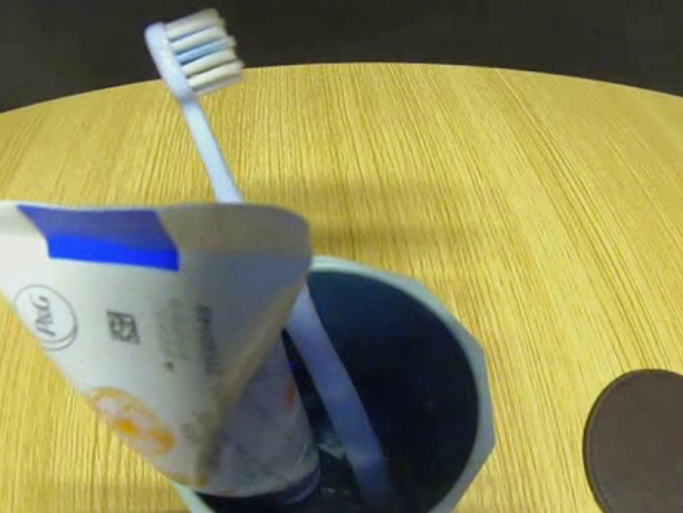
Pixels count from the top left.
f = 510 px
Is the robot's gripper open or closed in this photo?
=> No gripper is visible
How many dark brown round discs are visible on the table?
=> One
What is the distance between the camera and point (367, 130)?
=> 36.3 centimetres.
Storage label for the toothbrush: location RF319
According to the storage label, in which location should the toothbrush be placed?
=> The toothbrush should be placed in location RF319.
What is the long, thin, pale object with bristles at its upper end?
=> A toothbrush
